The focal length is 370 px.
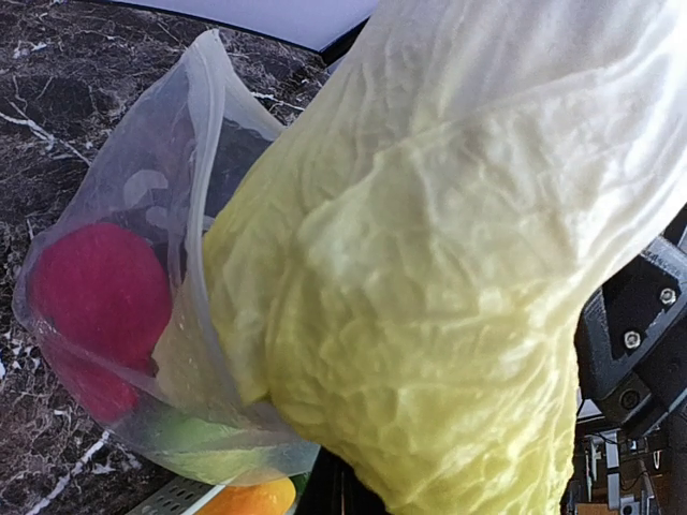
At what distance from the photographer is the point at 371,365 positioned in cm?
6.2

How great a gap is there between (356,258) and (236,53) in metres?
0.57

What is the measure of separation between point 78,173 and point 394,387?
0.34 m

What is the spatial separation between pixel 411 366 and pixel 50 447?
28.8 centimetres

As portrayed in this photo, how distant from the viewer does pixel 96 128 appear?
0.30 metres

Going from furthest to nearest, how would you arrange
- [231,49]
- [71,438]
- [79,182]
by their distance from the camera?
[231,49], [79,182], [71,438]

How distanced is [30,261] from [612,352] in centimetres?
36.2

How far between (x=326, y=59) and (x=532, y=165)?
84.7 cm

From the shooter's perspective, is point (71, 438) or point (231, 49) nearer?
point (71, 438)

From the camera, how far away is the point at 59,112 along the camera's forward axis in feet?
0.89

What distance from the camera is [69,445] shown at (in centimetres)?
20.4

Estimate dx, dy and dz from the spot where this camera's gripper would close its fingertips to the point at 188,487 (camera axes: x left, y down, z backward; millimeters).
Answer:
(114, 121, -137)

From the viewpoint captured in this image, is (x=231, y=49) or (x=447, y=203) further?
(x=231, y=49)

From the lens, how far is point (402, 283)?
0.203ft

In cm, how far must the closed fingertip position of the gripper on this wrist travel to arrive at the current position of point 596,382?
9.5

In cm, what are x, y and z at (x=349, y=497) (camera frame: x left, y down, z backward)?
(-0.3, 5.0, -6.6)

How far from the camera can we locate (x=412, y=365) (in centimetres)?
6.0

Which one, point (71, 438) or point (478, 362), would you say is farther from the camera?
point (71, 438)

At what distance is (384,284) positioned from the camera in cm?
6.3

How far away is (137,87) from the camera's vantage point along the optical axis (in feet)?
1.15

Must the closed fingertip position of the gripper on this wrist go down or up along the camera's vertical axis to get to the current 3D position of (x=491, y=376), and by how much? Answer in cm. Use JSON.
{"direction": "up", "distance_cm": 3.4}

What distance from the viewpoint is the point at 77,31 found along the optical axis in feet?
0.97

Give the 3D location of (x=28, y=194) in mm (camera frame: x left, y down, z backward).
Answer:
(259, -54, -234)

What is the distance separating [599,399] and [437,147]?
118mm

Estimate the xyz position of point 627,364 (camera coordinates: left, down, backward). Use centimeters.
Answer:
(-11.1, 4.0, -10.5)

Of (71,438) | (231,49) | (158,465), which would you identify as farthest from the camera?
(231,49)

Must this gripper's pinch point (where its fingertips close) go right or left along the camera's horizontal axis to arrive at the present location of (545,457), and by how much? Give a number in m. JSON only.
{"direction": "right", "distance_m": 0.041}
